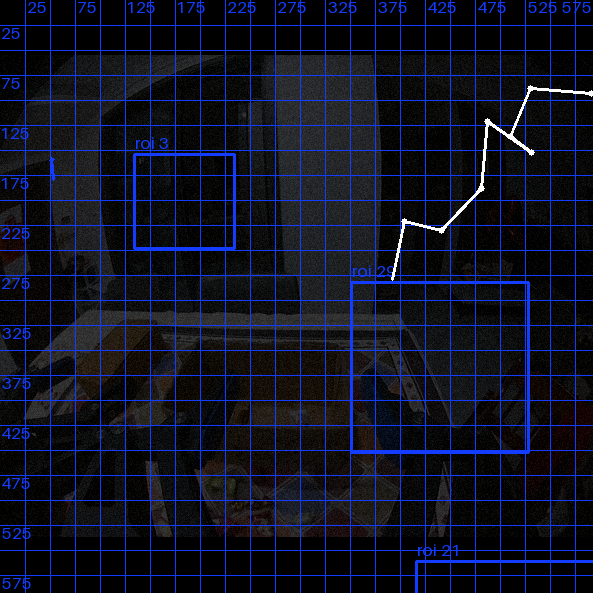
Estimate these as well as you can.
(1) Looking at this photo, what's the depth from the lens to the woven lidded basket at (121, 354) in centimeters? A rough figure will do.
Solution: 40
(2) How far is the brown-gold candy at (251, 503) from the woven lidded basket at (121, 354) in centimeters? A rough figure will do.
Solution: 42
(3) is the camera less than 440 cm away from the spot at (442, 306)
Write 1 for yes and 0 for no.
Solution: 1
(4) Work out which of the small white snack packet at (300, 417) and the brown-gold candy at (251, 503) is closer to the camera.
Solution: brown-gold candy
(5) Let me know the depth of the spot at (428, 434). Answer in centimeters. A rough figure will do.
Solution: 6
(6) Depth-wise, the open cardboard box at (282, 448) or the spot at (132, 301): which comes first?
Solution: open cardboard box at (282, 448)
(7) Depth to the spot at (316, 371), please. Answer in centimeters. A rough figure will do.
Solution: 36
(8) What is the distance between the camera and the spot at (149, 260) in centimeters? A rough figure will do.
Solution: 159
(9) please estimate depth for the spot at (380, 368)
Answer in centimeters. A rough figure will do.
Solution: 49
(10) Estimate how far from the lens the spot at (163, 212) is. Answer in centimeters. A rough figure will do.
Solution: 139
